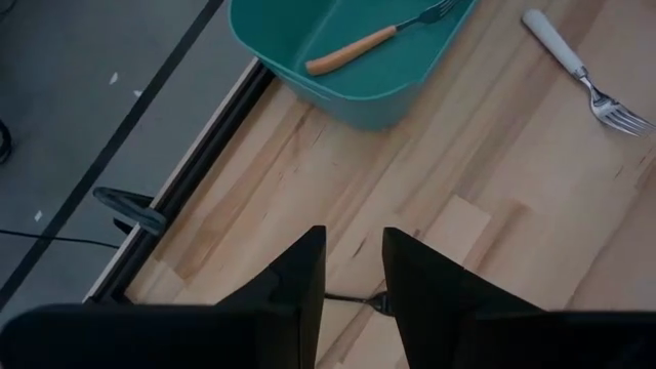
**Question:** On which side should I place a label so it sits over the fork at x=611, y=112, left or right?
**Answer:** right

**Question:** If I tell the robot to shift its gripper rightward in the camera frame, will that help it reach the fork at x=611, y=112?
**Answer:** yes

